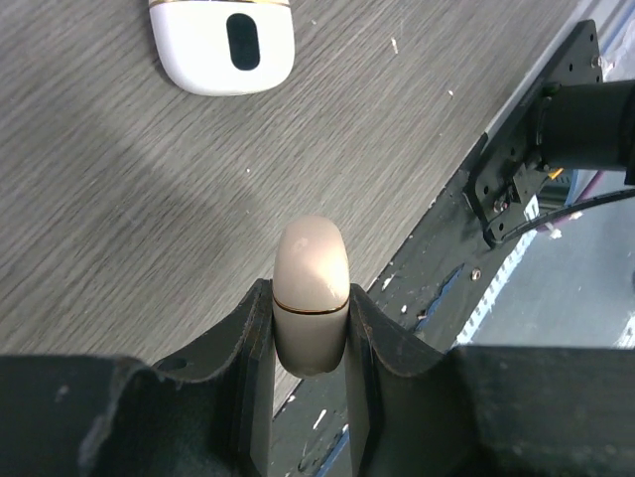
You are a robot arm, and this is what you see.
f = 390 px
Between the spot at (x=353, y=34) and the spot at (x=579, y=90), which is at greater depth?
Answer: The spot at (x=579, y=90).
which is nearer, the spot at (x=484, y=16) or the spot at (x=279, y=36)
Answer: The spot at (x=279, y=36).
Looking at this photo, what's the depth of the spot at (x=316, y=174), in millimeters?
Answer: 197 millimetres.
Please tell me the depth of the spot at (x=326, y=275) as seen from the camera. In millimeters, please.
Answer: 108 millimetres.
I want to know how far the spot at (x=289, y=440) is from the camera. In millimeters, please.
Answer: 223 millimetres.
